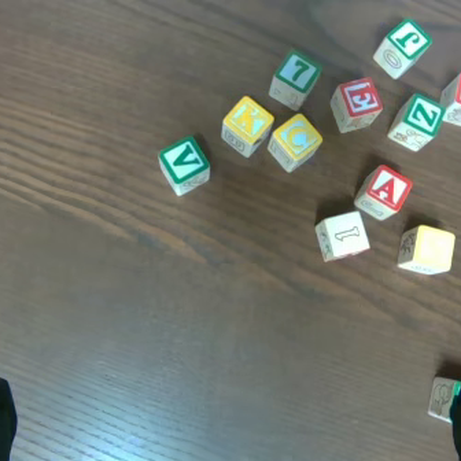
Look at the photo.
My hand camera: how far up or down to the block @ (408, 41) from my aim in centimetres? up 6.3 centimeters
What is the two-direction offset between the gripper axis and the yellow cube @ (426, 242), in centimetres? right 15.0 centimeters, down 7.4 centimeters
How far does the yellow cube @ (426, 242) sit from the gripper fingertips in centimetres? 29.1 centimeters
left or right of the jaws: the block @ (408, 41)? right
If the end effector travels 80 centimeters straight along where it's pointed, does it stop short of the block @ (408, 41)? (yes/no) no
